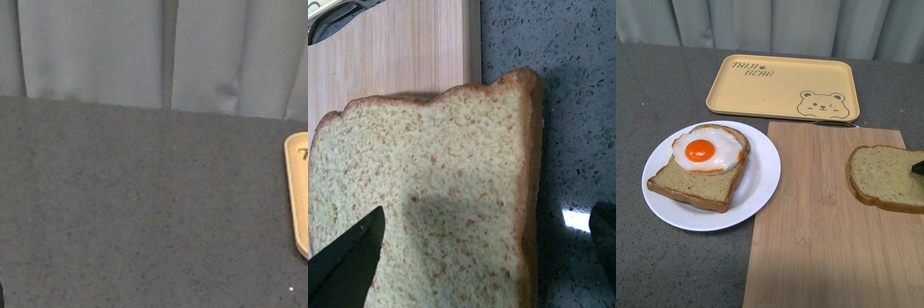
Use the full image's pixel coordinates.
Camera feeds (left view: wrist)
the spot at pixel (x=65, y=263) range from camera: 51 cm
the spot at pixel (x=9, y=176) depth: 63 cm
the spot at pixel (x=257, y=36) depth estimate: 70 cm
Euclidean distance the spot at pixel (x=23, y=158) to the spot at pixel (x=65, y=263): 18 cm
the spot at pixel (x=60, y=59)/the spot at pixel (x=112, y=259) closer to camera: The spot at pixel (x=112, y=259)
the spot at pixel (x=206, y=18) camera distance: 69 cm
the spot at pixel (x=23, y=158) distance to camera: 66 cm
